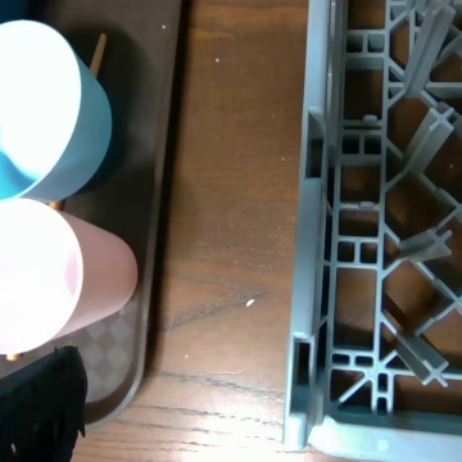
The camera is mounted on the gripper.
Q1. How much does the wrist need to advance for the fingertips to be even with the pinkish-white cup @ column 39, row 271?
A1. Approximately 148 mm

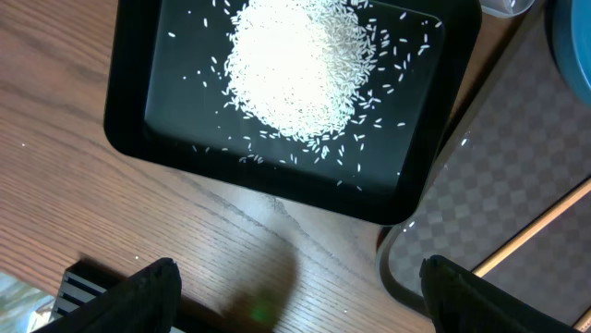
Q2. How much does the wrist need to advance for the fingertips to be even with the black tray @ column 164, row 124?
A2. Approximately 205 mm

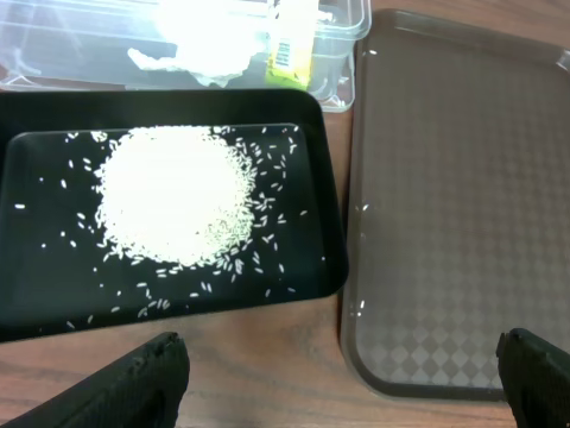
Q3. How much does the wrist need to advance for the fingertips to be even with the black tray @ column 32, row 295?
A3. Approximately 152 mm

